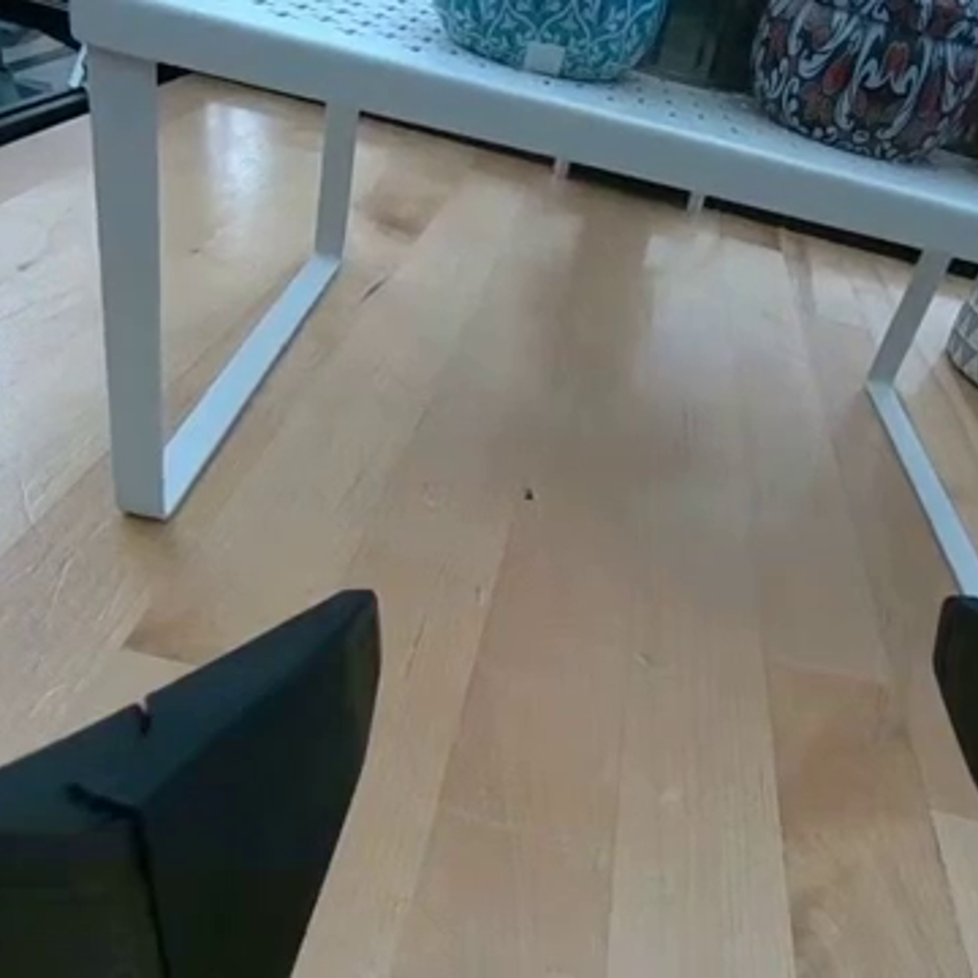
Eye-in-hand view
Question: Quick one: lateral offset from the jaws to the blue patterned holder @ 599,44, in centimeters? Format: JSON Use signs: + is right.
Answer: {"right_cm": -0.7}

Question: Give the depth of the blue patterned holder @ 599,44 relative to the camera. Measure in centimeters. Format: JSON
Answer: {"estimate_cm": 21.3}

